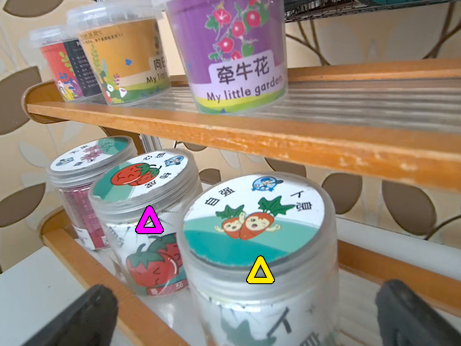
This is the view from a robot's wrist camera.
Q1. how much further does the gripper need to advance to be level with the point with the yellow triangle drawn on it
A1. 1.7 cm.

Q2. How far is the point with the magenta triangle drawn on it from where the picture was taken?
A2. 19.0 cm.

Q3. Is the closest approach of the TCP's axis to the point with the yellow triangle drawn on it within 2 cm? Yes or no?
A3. Yes.

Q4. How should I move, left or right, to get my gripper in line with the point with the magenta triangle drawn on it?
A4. Left.

